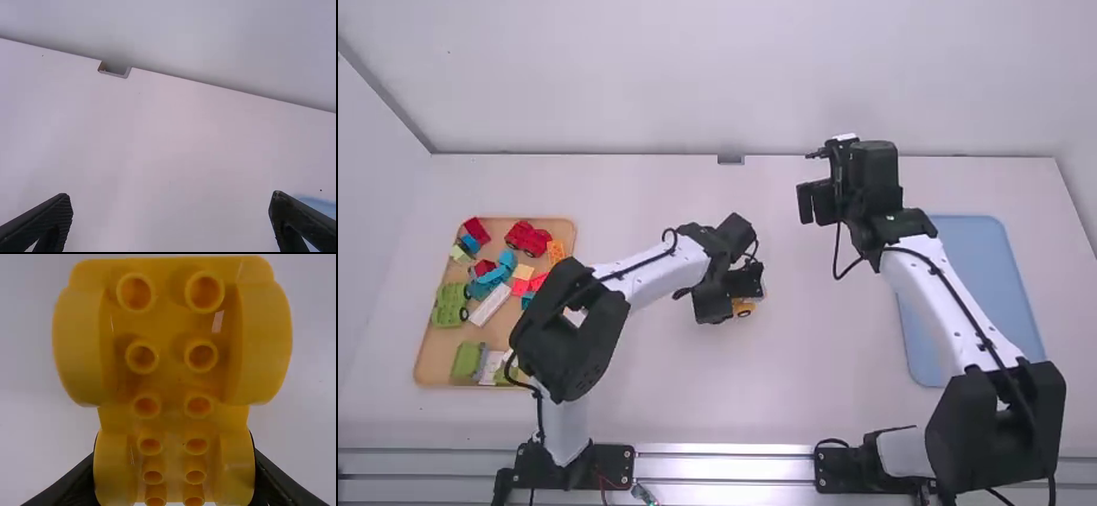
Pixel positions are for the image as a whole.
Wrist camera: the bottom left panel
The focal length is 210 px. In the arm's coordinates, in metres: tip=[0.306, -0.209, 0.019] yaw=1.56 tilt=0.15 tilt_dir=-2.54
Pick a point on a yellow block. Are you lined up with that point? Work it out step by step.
Yellow block: at (171, 380)
Where the gripper would land: (173, 456)
Gap right in the picture ≈ 0.002 m
Gap up in the picture ≈ 0.043 m
Picture right, in the arm's axes = (cos(yaw), sin(yaw)) = (cos(1.56), sin(1.56)) = (0.011, 1.000)
Picture up, in the arm's axes = (-sin(yaw), cos(yaw)) = (-1.000, 0.011)
Move = gap right * picture right + gap up * picture up = 0.002 * (0.011, 1.000) + 0.043 * (-1.000, 0.011) = (-0.043, 0.002) m
New position = tip + move = (0.306, -0.209) + (-0.043, 0.002) = (0.263, -0.207) m
Distance to move = sqrt((-0.043)^2 + 0.002^2) = 0.043 m
Lined up (within 0.02 m)? 0.043 >= 0.02, so no
